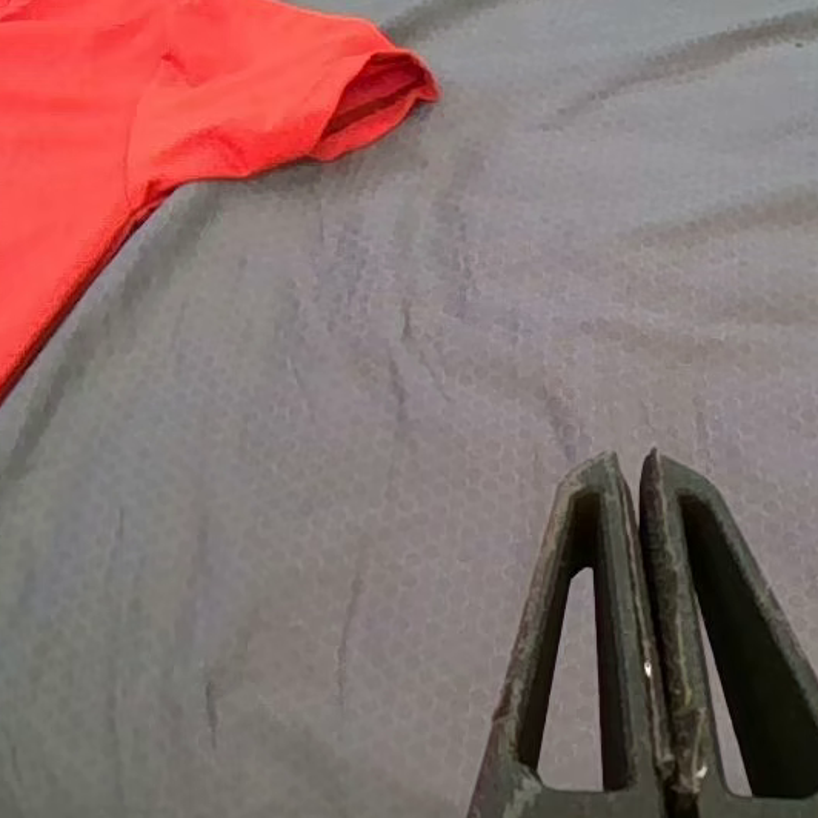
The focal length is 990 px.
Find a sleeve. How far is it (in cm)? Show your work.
Location: (286, 85)
Opposite edges: (137, 100), (390, 42)
Span in the image = √((390 − 137)² + (100 − 42)²) = 260 px
True span ≈ 12.7 cm
Distance from the camera = focal length × true span / span in the image = 990 × 12.7 / 260 = 48.4 cm
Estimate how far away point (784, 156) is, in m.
0.451
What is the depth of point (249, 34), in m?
0.500
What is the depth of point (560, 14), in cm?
52.8
